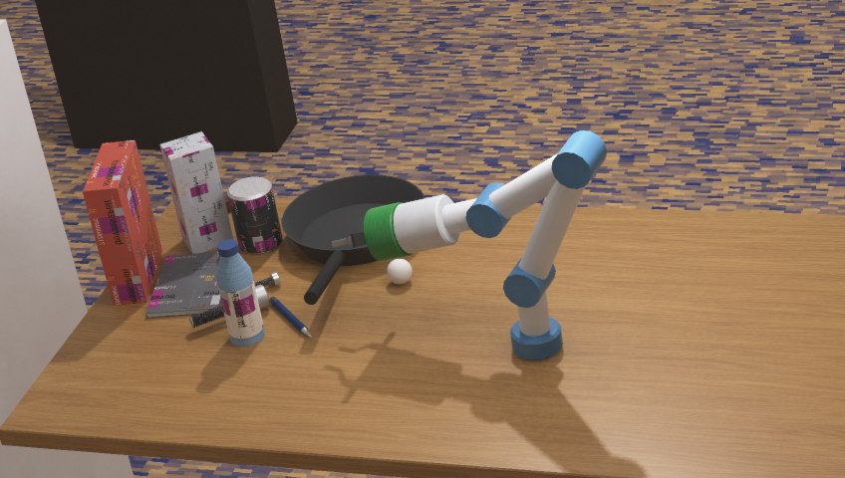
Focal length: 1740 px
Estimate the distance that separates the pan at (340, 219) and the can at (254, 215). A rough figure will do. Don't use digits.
Seventeen centimetres
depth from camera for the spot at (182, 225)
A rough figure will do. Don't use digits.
Two hundred eighty-nine centimetres
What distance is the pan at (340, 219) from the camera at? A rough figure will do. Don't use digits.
Two hundred ninety-two centimetres
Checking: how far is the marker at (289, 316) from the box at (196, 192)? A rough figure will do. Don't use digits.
Thirty centimetres
